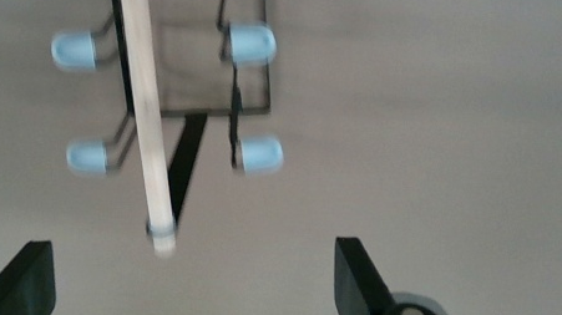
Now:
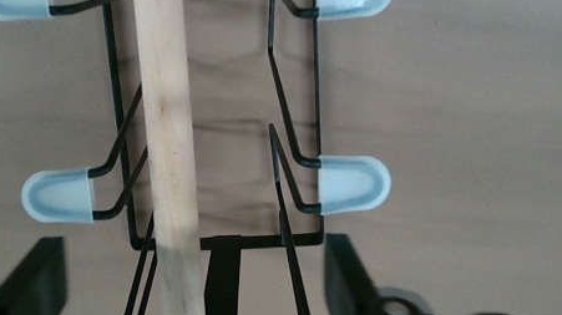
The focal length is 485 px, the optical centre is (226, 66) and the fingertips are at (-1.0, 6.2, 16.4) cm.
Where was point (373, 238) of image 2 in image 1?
[309, 110]
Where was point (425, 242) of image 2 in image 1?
[348, 113]
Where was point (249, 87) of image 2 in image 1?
out of view
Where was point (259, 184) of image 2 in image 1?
[222, 69]
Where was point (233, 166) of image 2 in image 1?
[202, 55]
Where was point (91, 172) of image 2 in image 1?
[93, 34]
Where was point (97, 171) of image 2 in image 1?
[97, 34]
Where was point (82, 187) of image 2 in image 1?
[87, 42]
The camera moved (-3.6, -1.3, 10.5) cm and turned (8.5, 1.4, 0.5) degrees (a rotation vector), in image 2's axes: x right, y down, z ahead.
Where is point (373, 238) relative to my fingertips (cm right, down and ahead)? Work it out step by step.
Match in image 1: (309, 110)
Lens distortion: small
Without the rotation = (309, 110) rotated by (-8.5, -1.4, -0.5) degrees = (299, 183)
Shift in x = 299 - 373 = -74 px
Pixels from centre = 299 - 226 = 73 px
Depth = (focal length * move right - pixels from centre * move ahead) / shift = (485 * (-3.6) - 73 * 10.5) / (-74) = (-1746 - 766.5) / (-74) = -2512.5 / (-74) = 34.0 cm
Right of the camera = (x - centre x) * depth / focal length = (373 - 226) * 34.0 / 485 = 10.3 cm
Down from the camera = (y - centre y) * depth / focal length = (238 - 66) * 34.0 / 485 = 12.1 cm
Offset = (right, down, depth) - fingertips = (10.3, 12.1, 34.0) - (-1.0, 6.2, 16.4) = (11.3, 5.9, 17.6) cm
Between the fingers? no
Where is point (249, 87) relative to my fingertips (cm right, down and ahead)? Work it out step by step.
Match in image 1: out of view, so can't triangulate
Depth by eye ~ 31.4 cm
Right of the camera = (x - centre x) * depth / focal length = (249 - 226) * 31.4 / 485 = 1.5 cm
Down from the camera = (y - centre y) * depth / focal length = (87 - 66) * 31.4 / 485 = 1.4 cm
Offset = (right, down, depth) - fingertips = (1.5, 1.4, 31.4) - (-1.0, 6.2, 16.4) = (2.5, -4.8, 15.0) cm
Between the fingers? no
